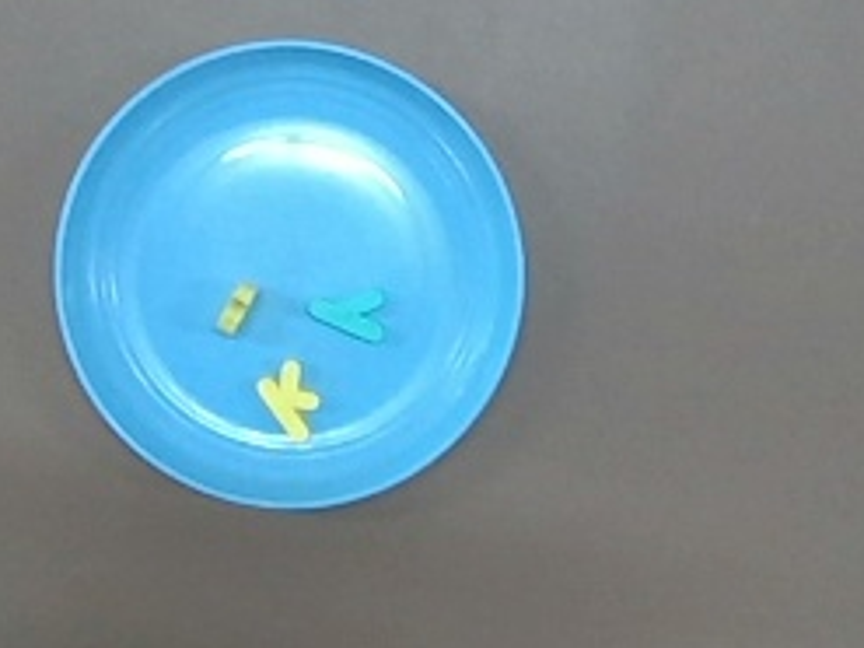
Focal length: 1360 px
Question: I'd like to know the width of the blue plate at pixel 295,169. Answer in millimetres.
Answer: 197

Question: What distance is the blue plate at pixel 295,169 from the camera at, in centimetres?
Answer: 58.7

